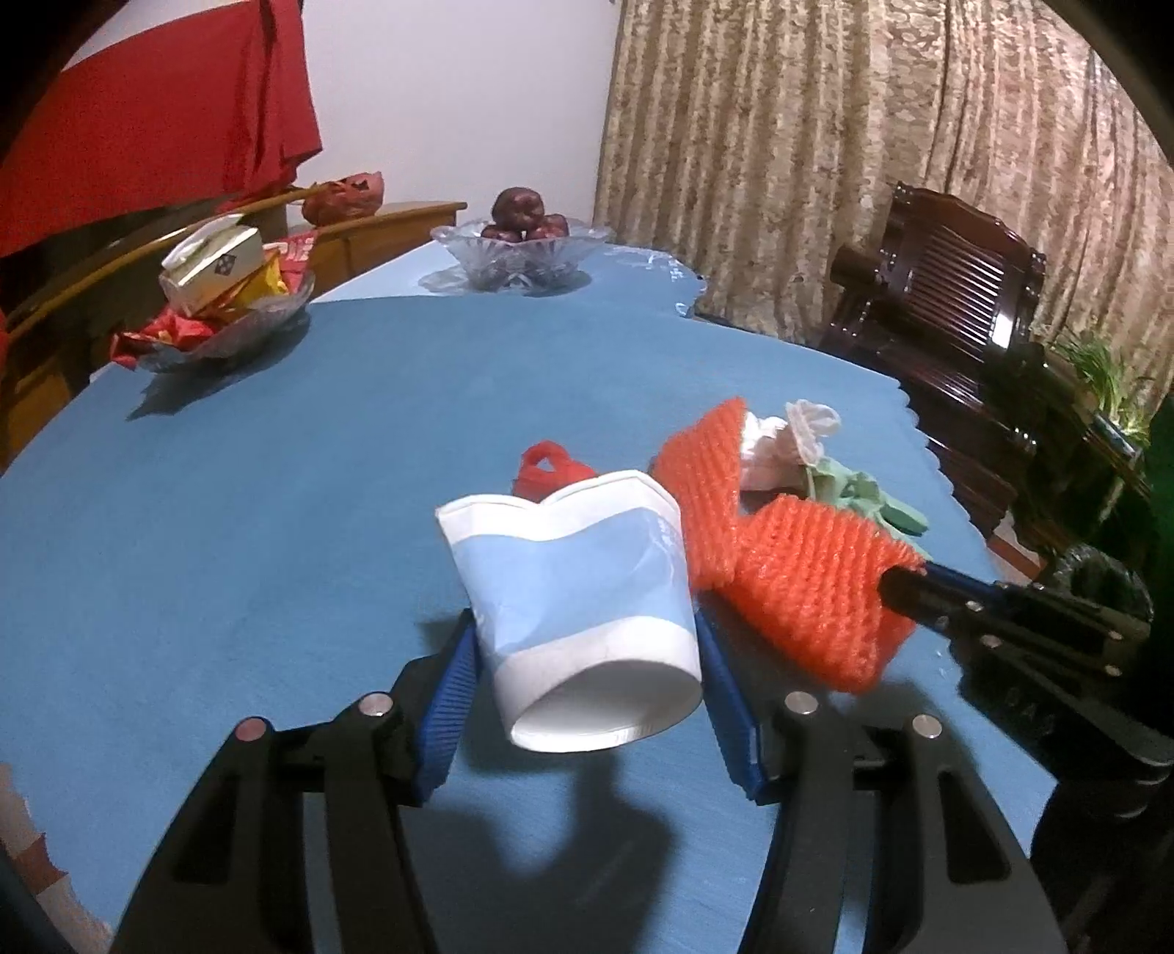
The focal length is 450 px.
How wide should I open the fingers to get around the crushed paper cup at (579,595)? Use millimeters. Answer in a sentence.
Measured across, the crushed paper cup at (579,595) comes to 54 millimeters.
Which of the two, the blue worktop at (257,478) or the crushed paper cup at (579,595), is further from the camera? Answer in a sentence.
Between the crushed paper cup at (579,595) and the blue worktop at (257,478), the one that lies farther from the camera is the blue worktop.
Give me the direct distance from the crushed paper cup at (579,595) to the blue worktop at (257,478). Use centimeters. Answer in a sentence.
The straight-line distance between the crushed paper cup at (579,595) and the blue worktop at (257,478) is 28.5 centimeters.
